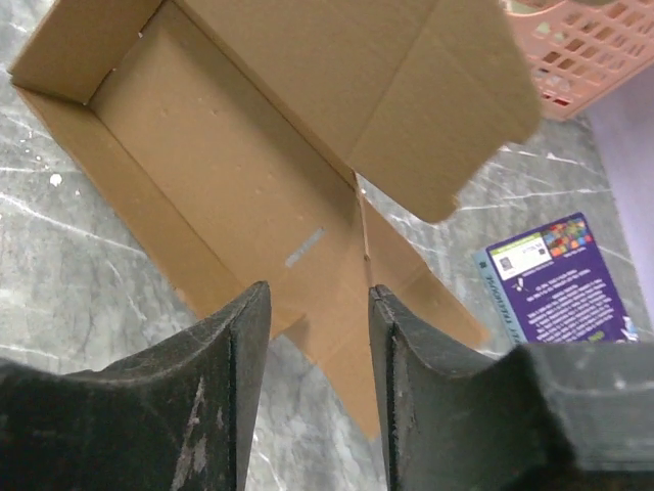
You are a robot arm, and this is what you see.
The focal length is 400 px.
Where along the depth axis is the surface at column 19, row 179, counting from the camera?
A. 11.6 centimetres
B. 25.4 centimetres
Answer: B
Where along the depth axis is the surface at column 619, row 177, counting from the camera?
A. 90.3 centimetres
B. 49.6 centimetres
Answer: B
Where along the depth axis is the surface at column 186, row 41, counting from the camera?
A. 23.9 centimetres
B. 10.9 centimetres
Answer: A
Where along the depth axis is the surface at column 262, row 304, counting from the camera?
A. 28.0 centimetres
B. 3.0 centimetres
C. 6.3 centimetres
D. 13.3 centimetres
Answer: D
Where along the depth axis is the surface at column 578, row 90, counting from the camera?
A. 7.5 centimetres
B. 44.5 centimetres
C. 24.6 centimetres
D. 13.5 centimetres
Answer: B
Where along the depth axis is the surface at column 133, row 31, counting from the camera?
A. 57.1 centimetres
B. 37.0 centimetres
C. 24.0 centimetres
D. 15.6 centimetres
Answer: C
